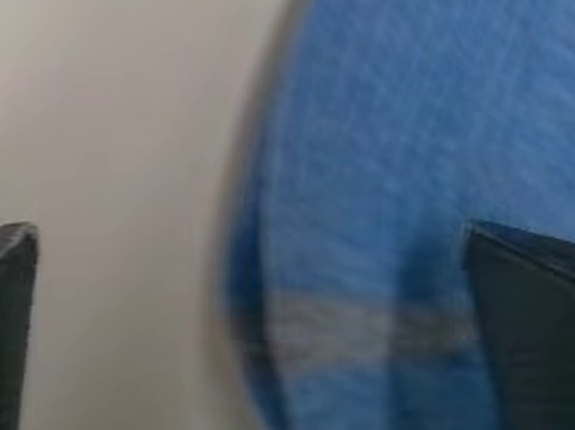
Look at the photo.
range the point at (5, 228) to the point at (380, 61) (inches): 2
the point at (380, 403) distance to camera (inches): 4
the point at (541, 179) camera range (inches): 4
depth of the point at (188, 125) (inches): 5
viewer distance to the point at (186, 385) (inches): 4
line length the point at (296, 233) to the point at (186, 385) (inches): 1
measured depth of the point at (5, 228) (inches): 4
